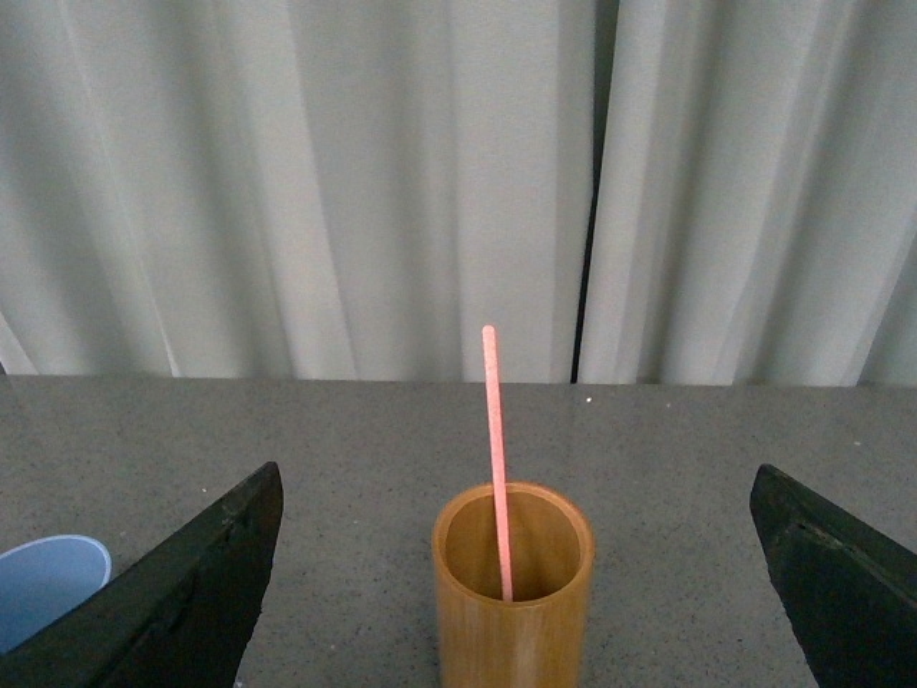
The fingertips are 28.5 centimetres off the tabletop.
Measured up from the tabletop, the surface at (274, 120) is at 28.2 centimetres.
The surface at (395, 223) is 18.1 centimetres above the tabletop.
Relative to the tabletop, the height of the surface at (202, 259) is 14.5 centimetres.
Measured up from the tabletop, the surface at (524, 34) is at 34.6 centimetres.
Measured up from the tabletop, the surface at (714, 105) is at 28.6 centimetres.
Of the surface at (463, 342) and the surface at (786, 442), the surface at (786, 442) is lower.
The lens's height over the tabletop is 35.5 centimetres.
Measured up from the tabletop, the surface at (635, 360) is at 2.3 centimetres.
